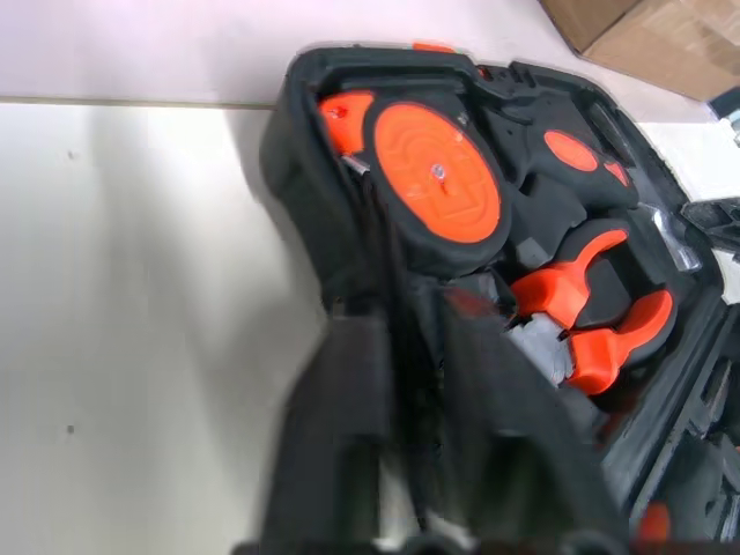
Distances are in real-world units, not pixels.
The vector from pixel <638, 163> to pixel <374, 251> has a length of 8.2 in.
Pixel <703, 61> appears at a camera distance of 15.9 in.
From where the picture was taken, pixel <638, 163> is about 9.7 in away.
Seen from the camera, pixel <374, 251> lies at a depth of 4.2 in.
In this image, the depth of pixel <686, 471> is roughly 5.3 in.
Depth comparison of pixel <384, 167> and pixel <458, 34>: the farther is pixel <458, 34>.
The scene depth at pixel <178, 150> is 4.9 in.
